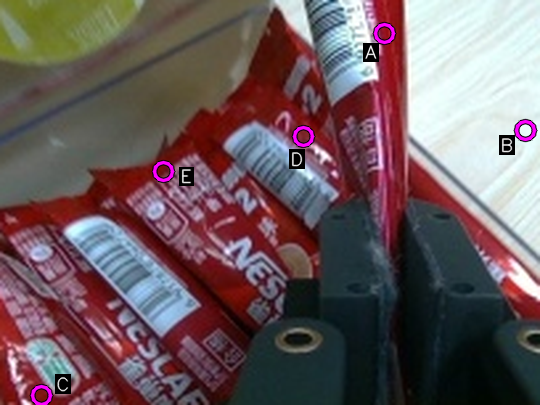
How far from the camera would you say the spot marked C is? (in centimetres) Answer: 11.6 cm
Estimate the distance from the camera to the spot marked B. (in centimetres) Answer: 25.7 cm
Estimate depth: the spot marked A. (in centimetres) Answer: 10.0 cm
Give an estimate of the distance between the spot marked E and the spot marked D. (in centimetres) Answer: 3.9 cm
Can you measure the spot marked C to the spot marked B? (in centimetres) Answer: 22.7 cm
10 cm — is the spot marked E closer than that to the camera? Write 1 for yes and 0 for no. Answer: 0
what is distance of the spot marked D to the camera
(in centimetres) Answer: 16.0 cm
